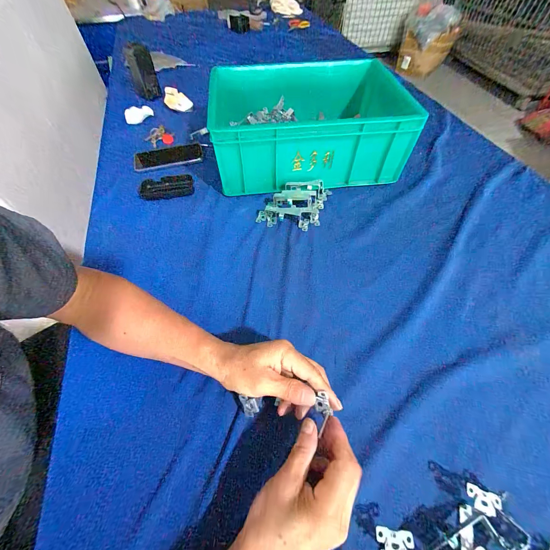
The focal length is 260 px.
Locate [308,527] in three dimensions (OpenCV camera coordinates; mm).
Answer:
(28, 208, 212)

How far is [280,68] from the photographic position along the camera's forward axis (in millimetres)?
618

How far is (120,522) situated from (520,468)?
44.9 cm

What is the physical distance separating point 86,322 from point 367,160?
0.570 metres

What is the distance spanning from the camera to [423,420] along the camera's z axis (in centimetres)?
32.7

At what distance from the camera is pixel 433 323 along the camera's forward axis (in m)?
0.406

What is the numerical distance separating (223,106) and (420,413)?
0.808 meters

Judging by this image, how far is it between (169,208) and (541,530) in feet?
2.316

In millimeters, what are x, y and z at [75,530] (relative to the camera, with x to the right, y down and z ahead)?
(-212, 272, 274)

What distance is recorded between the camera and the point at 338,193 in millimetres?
572

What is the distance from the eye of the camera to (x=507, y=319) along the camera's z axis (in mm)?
399

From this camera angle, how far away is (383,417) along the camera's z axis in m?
0.334

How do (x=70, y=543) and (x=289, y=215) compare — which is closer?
(x=70, y=543)

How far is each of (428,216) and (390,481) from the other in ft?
1.511

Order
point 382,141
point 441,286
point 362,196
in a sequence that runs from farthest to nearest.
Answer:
point 362,196 > point 382,141 > point 441,286

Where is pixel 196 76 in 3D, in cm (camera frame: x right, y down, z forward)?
(-28.4, -72.0, 93.6)

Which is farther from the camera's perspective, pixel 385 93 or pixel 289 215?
pixel 385 93

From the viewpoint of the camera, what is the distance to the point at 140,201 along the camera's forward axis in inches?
21.81

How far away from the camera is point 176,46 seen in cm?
136.6

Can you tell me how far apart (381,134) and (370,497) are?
557 mm

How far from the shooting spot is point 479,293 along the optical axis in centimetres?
42.8

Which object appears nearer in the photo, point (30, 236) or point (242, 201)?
point (30, 236)

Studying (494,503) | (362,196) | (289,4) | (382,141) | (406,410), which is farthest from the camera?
(289,4)
